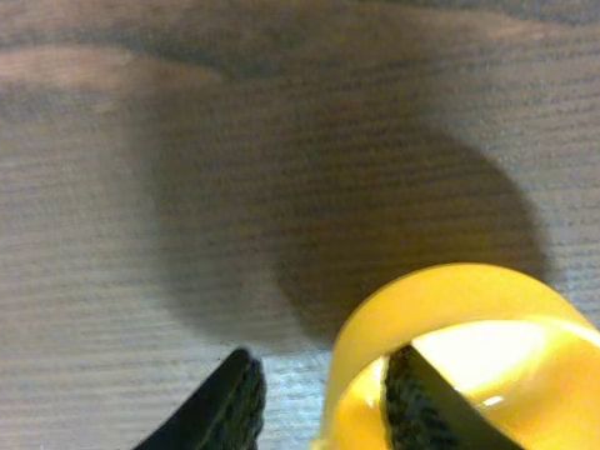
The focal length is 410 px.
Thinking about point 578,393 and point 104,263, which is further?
point 104,263

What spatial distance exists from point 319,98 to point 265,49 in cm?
1.7

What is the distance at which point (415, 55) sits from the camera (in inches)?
3.63

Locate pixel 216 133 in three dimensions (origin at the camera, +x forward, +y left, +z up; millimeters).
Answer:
(101, 20, 23)

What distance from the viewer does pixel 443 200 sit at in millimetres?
99

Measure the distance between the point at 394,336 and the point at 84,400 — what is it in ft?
0.331

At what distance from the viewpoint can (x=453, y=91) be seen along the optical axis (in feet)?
0.305

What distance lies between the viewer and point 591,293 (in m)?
0.101

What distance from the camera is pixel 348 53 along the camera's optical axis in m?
0.094

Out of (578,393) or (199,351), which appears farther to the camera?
(199,351)

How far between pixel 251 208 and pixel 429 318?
5.2 centimetres

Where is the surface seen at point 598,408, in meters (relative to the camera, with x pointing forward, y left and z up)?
(0.083, -0.064, -0.040)

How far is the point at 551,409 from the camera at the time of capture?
9.3 centimetres

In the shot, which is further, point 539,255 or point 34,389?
point 34,389

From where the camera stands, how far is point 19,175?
0.109 m

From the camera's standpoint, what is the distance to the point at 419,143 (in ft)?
0.317

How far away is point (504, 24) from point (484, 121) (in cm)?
2.2
